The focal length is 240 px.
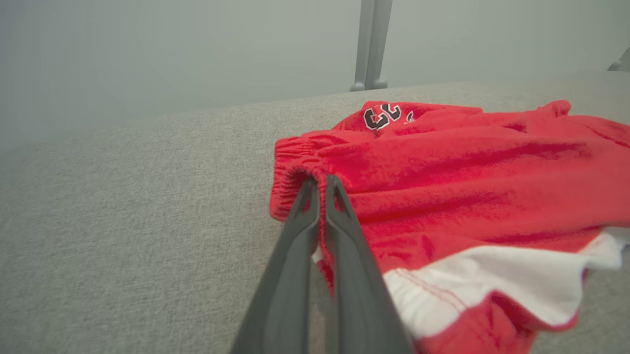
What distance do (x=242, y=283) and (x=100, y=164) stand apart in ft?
0.591

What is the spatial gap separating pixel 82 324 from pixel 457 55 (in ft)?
2.656

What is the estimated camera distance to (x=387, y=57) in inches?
23.29

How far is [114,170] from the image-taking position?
0.195 m

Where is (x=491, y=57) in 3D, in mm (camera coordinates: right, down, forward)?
(496, -313, 654)

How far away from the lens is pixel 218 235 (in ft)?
0.479

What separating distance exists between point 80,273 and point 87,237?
0.026 metres

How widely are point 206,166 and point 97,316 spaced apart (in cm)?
11.3

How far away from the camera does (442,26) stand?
56.7 cm

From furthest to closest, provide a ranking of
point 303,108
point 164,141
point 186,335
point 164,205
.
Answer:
point 303,108, point 164,141, point 164,205, point 186,335

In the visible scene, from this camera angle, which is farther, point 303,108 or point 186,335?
point 303,108

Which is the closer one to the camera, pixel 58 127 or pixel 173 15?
pixel 173 15

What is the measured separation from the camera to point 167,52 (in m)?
0.468

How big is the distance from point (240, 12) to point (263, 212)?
0.459m

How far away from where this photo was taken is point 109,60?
45.1cm

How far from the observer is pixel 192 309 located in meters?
0.117

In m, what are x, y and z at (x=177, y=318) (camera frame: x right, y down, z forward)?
(-0.066, 0.073, 0.114)

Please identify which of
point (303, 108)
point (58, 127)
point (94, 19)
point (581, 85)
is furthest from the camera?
point (58, 127)

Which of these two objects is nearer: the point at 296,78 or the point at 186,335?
the point at 186,335

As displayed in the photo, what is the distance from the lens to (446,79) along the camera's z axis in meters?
0.666

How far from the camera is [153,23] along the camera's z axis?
43.2 centimetres

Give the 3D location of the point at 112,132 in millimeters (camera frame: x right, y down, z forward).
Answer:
(-217, -40, 252)

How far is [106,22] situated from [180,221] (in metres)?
0.487
